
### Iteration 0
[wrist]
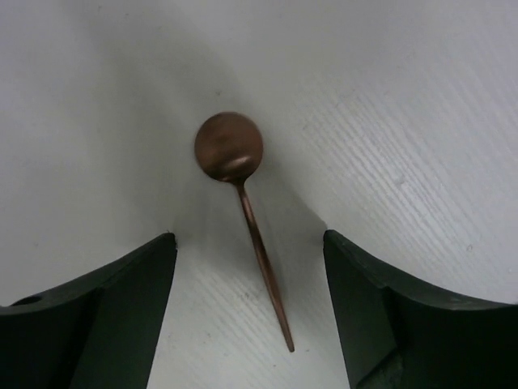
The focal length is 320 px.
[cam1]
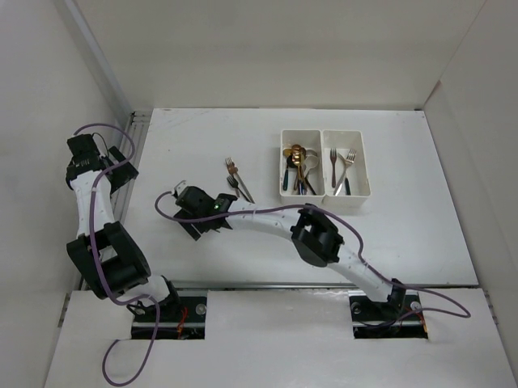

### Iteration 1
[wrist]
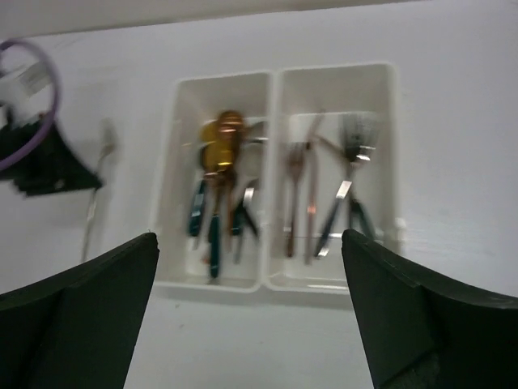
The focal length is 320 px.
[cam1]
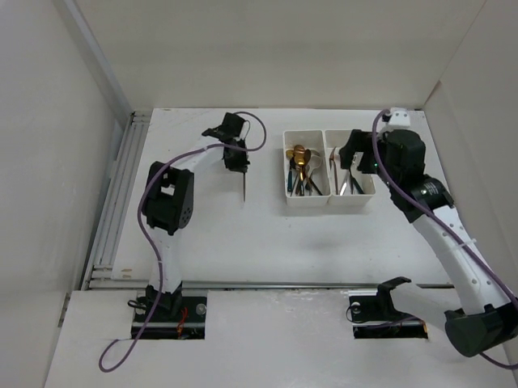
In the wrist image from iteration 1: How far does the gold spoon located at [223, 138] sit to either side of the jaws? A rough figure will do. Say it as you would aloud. left by five centimetres
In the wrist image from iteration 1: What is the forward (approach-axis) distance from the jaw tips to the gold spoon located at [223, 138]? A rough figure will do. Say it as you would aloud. twenty-seven centimetres
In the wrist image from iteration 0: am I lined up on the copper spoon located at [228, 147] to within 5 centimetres yep
